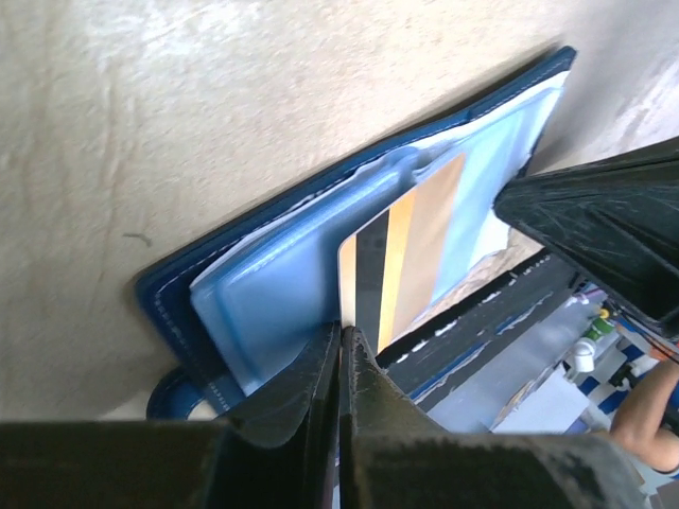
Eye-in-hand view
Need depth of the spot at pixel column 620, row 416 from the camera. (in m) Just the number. 1.25
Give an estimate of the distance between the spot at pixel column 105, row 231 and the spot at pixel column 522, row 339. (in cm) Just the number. 43
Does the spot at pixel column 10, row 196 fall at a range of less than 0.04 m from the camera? no
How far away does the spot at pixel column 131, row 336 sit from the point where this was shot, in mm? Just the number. 109
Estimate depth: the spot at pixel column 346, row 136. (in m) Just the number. 0.11
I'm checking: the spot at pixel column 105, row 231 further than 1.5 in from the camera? yes
